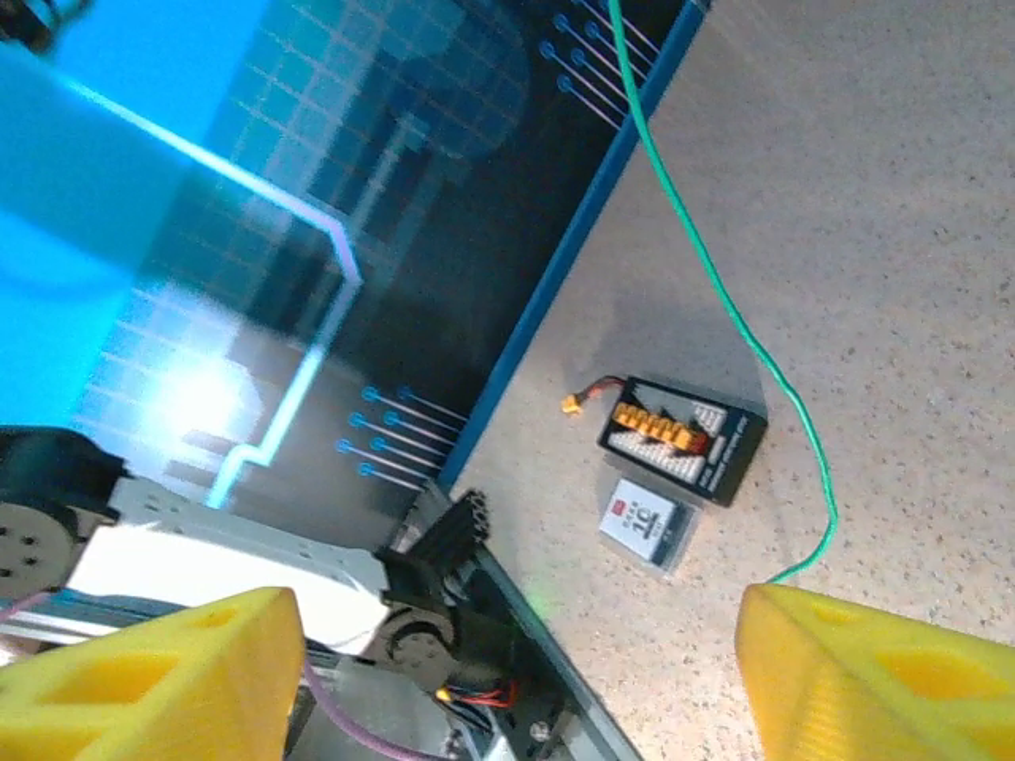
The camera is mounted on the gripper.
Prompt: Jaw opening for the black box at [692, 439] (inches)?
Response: approximately 2.7 in

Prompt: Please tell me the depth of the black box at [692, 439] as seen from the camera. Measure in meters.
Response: approximately 0.453 m

